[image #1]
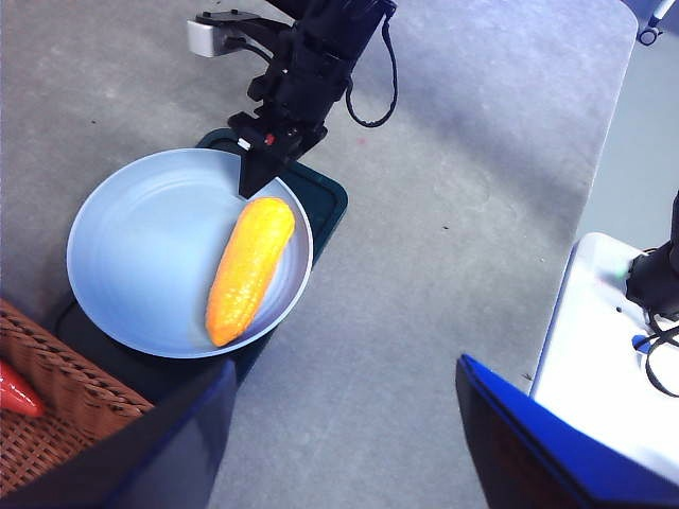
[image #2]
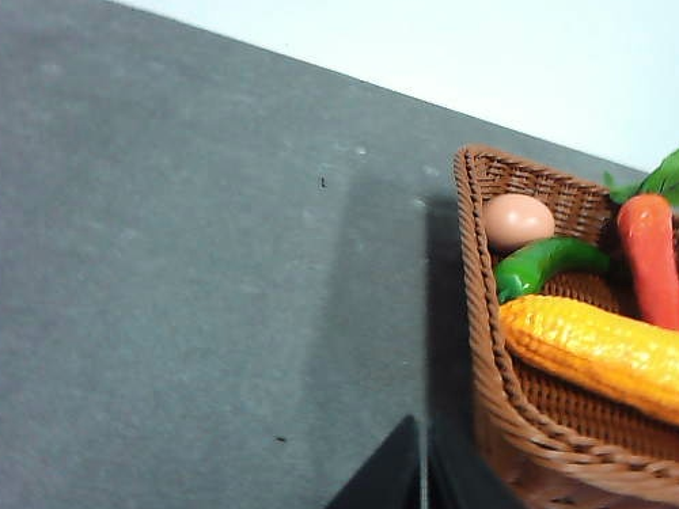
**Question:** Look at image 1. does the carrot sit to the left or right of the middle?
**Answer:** Left

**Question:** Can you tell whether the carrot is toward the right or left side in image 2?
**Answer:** Right

